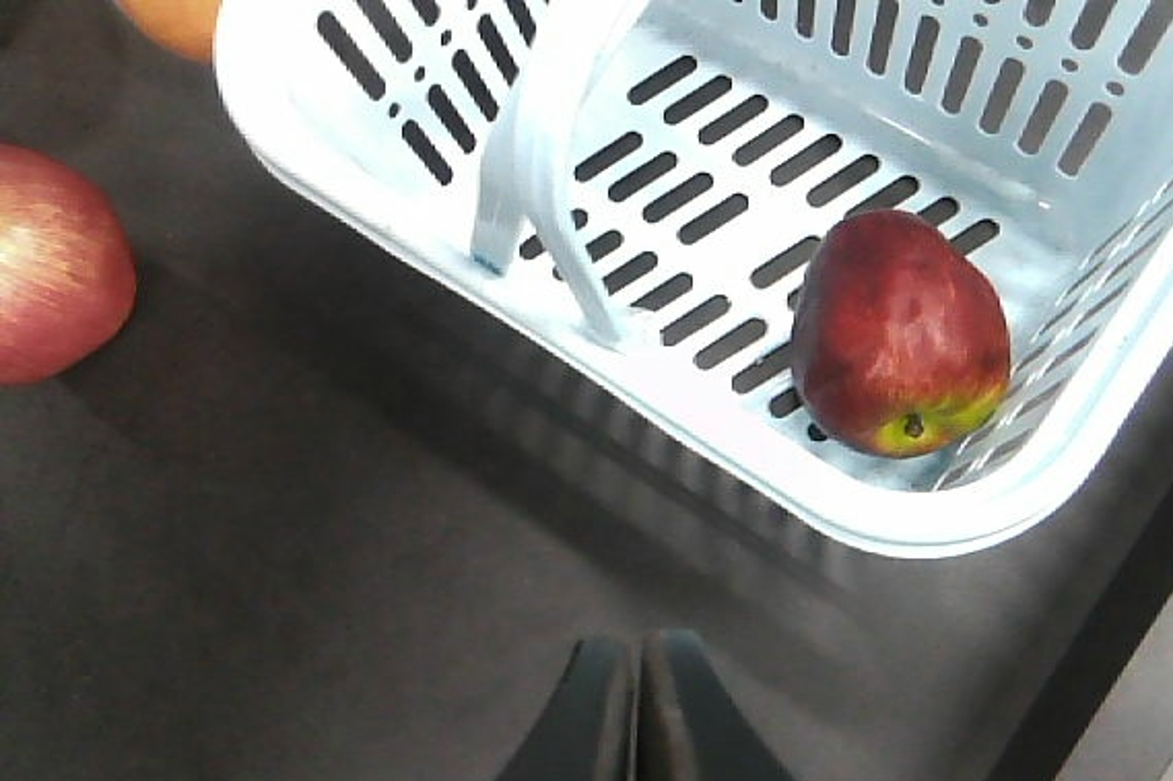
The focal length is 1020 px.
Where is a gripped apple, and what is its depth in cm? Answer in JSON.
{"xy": [899, 328], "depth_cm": 32.0}
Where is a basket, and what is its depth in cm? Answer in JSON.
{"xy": [625, 174], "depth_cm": 42.8}
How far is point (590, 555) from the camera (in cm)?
39.8
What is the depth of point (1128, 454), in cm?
37.4
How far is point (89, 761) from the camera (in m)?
0.417
